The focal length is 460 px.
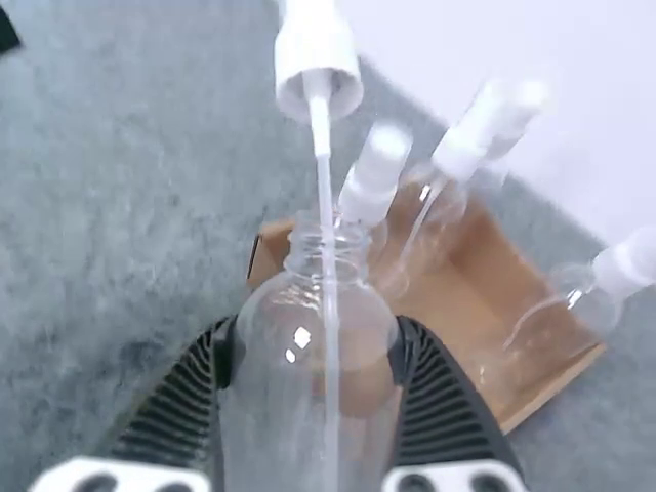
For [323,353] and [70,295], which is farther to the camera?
[70,295]

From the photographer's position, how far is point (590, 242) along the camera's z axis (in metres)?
0.51

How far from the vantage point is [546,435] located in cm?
32.3

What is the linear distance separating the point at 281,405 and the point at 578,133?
467 millimetres

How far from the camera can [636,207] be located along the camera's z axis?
1.552ft

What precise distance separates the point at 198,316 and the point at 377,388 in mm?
219

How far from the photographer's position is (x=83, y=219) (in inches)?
13.39

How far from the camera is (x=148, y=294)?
1.024 feet

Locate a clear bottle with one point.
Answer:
(308, 347)

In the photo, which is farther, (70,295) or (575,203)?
(575,203)

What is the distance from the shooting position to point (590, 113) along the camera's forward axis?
1.496ft

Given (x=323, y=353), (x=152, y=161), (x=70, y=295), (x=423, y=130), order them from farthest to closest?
(x=423, y=130), (x=152, y=161), (x=70, y=295), (x=323, y=353)

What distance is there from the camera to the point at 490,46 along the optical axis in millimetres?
481

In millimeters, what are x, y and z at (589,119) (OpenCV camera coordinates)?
(250, -126, 459)

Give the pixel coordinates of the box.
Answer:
[467, 306]

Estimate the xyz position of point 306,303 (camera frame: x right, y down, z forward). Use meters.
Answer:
(-0.008, 0.015, 0.121)

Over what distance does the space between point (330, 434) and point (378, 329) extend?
2.9 centimetres

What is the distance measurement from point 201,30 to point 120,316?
39.9 centimetres

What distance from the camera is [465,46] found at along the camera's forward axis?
49.6cm
